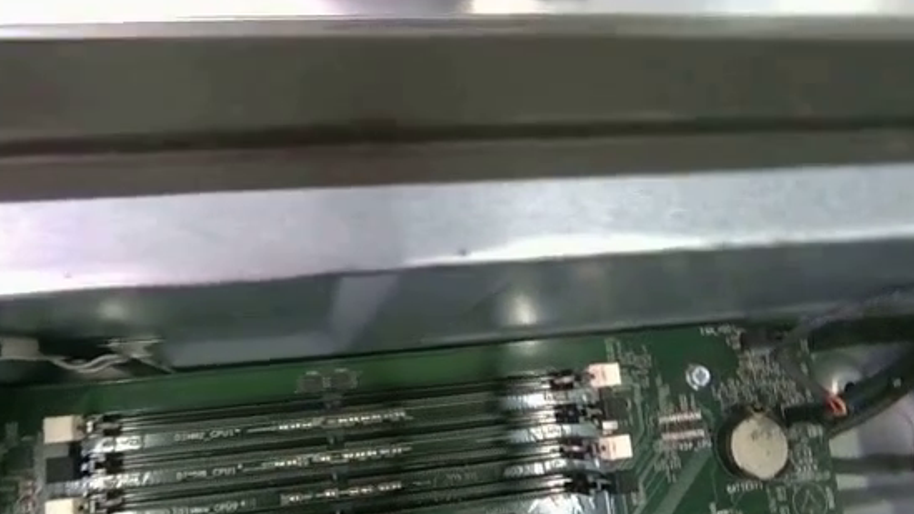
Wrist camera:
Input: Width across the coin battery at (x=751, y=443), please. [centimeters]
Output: 2.3
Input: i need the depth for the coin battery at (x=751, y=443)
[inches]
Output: 8.2
